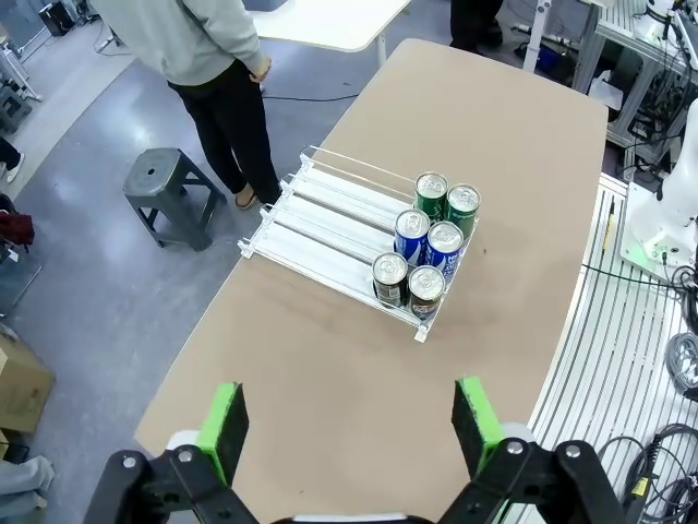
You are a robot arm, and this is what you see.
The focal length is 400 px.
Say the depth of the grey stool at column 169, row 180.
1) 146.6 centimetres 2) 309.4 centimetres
1
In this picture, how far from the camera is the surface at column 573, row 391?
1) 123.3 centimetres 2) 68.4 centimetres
2
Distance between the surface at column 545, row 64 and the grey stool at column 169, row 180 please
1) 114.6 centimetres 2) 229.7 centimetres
2
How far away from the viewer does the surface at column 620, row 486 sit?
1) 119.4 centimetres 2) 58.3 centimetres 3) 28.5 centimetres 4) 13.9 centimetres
2
